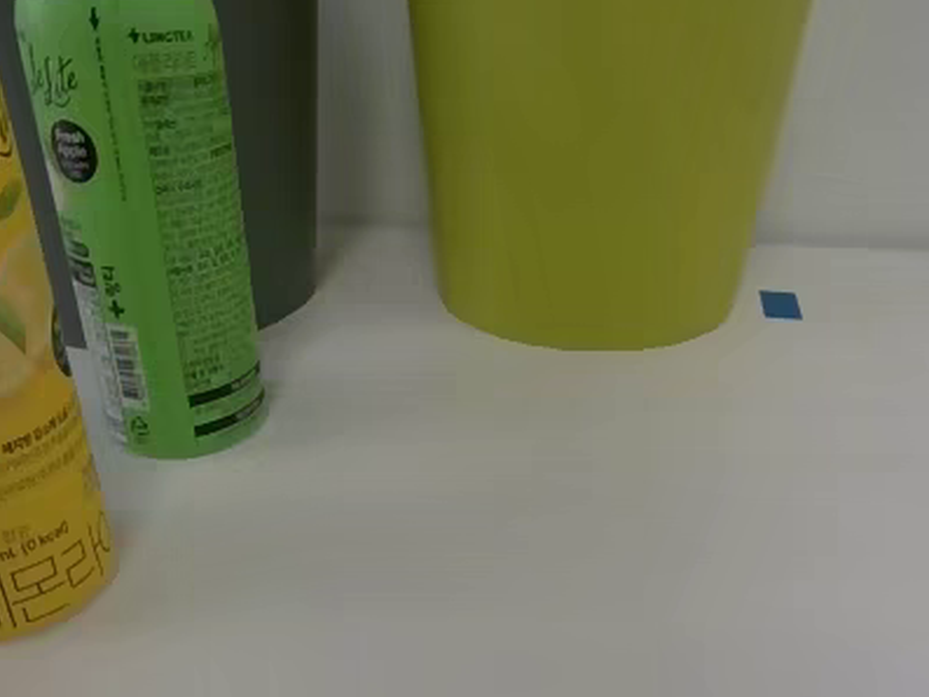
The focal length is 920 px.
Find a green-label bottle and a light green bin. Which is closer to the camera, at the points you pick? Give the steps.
Green-label bottle: at (139, 181), depth ≈ 29.5 cm
Light green bin: at (611, 29), depth ≈ 35.2 cm
Comparison: 29.5 < 35.2
Answer: green-label bottle
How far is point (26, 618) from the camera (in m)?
0.265
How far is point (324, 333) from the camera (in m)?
0.456
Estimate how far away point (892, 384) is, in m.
0.405
